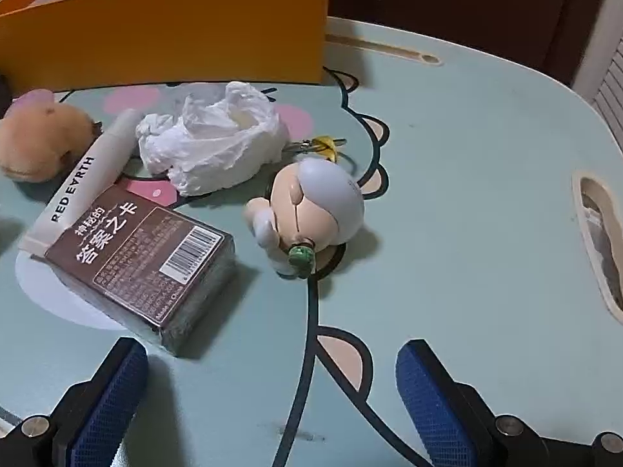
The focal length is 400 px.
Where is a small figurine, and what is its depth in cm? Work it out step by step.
Location: (315, 209)
Edge pixels: (265, 249), (348, 174)
Size in the image = sqrt((348 - 265)^2 + (249 - 174)^2) = 112 px
Real size: about 3.7 cm
Distance from the camera = focal length * real size / size in the image = 400 * 3.7 / 112 = 13.2 cm
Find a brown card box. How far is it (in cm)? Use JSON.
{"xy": [150, 267], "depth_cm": 12.1}
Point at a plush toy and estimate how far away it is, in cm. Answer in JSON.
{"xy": [39, 136], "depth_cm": 15.3}
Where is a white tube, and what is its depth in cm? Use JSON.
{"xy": [100, 165], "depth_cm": 16.0}
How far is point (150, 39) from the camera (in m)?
0.201
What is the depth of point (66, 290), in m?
0.138
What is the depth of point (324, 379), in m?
0.119
